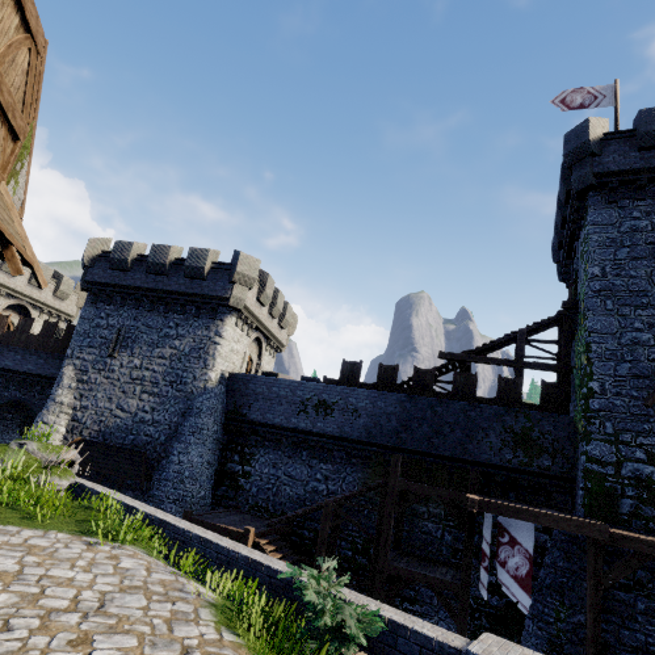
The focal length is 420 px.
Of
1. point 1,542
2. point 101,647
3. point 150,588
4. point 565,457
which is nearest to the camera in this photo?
point 101,647

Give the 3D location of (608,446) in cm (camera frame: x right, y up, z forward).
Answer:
(1041, -445, 1577)

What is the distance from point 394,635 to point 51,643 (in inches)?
186

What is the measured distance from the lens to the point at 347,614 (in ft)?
17.6

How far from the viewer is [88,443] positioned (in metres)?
22.7

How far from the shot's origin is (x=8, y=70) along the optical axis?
766cm

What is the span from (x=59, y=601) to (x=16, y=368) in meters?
29.9

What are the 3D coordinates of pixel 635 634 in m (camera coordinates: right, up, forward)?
(9.61, -9.60, 13.22)

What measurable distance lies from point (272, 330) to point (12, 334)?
1817 cm

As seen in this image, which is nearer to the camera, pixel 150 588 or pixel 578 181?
pixel 150 588

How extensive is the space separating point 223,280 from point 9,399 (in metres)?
17.7

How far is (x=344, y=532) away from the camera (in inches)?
797

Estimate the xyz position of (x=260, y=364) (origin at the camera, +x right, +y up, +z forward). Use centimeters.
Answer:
(-478, -262, 2961)

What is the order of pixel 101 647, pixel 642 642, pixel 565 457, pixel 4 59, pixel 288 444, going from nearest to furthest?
pixel 101 647, pixel 4 59, pixel 642 642, pixel 565 457, pixel 288 444

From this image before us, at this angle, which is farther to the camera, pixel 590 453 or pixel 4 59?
pixel 590 453

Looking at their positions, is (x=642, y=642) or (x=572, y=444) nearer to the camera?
(x=642, y=642)

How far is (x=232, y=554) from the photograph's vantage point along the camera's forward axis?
853 cm

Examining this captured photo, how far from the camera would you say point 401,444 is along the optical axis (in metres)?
20.3

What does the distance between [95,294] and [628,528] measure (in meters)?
28.5

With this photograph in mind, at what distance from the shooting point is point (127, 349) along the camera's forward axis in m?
24.4

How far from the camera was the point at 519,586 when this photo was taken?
1336 cm

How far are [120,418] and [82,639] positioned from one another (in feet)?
69.6

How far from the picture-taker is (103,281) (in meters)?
25.4
